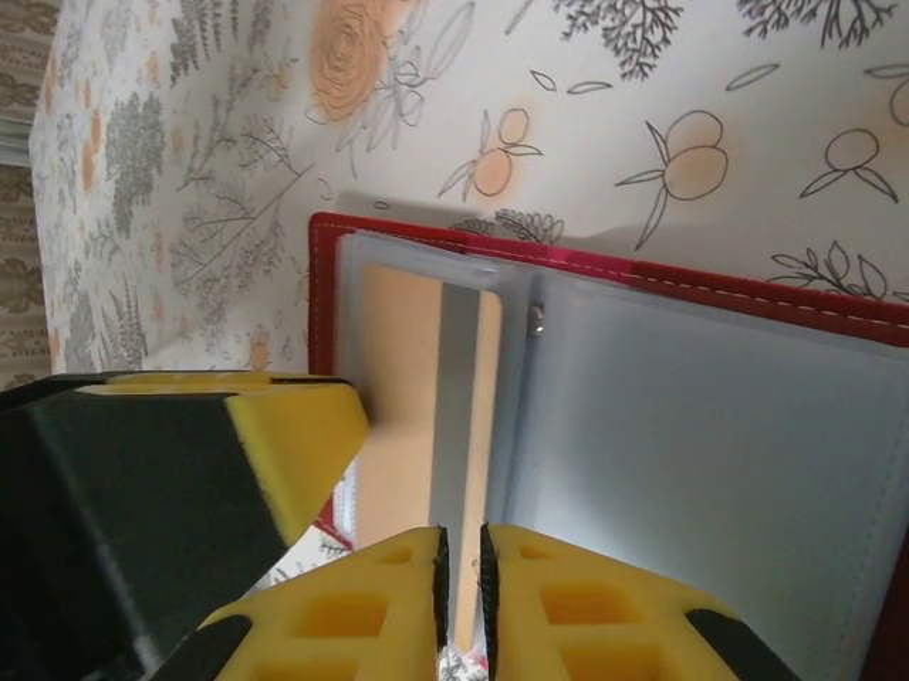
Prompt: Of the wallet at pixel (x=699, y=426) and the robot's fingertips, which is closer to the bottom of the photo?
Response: The robot's fingertips

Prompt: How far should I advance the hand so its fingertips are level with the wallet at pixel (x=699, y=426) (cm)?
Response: About 0.8 cm

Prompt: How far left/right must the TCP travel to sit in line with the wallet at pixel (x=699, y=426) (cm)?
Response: Right: 3.9 cm

